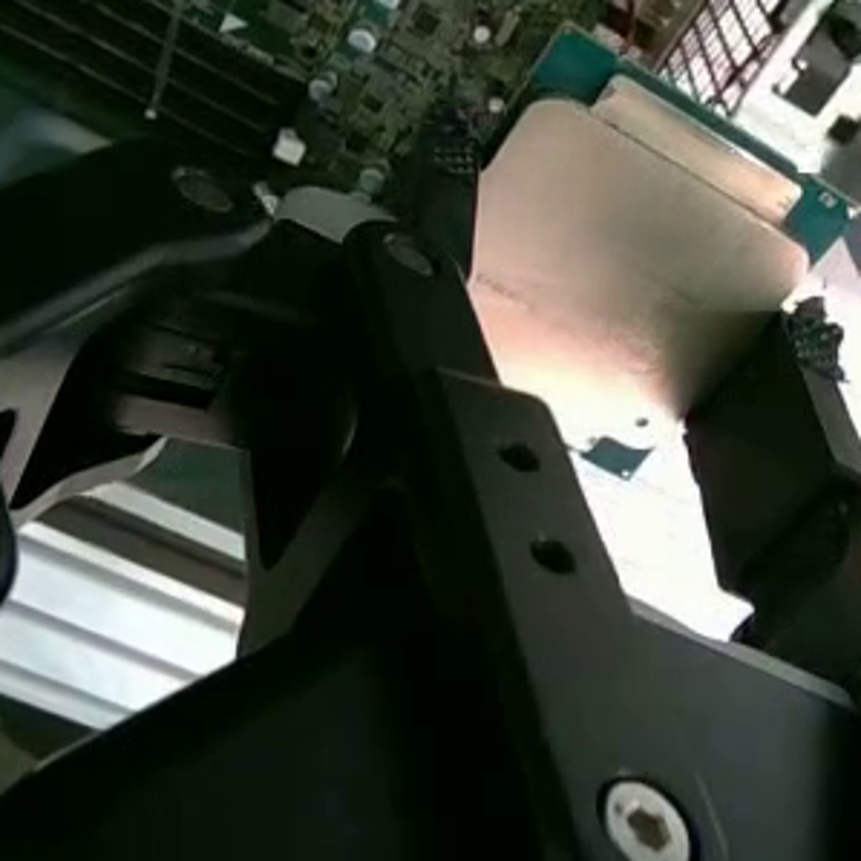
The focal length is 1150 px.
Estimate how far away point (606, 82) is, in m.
0.13
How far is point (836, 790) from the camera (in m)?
0.08
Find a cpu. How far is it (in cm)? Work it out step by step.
Location: (629, 272)
Opposite edges: (482, 169), (749, 341)
Size in pixels = sqrt((749 - 482)^2 + (341 - 169)^2) = 318 px
True size: about 4.2 cm
Depth = focal length * true size / size in pixels = 1150 * 4.2 / 318 = 15.2 cm
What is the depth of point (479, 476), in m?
0.08
